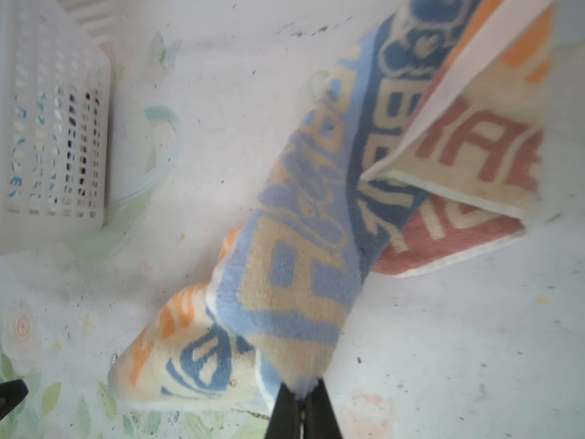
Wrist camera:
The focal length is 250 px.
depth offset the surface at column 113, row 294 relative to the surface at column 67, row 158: 4.3 cm.
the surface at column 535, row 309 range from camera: 15.2 cm.
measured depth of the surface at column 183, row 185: 26.3 cm.
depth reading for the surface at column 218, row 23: 25.7 cm.
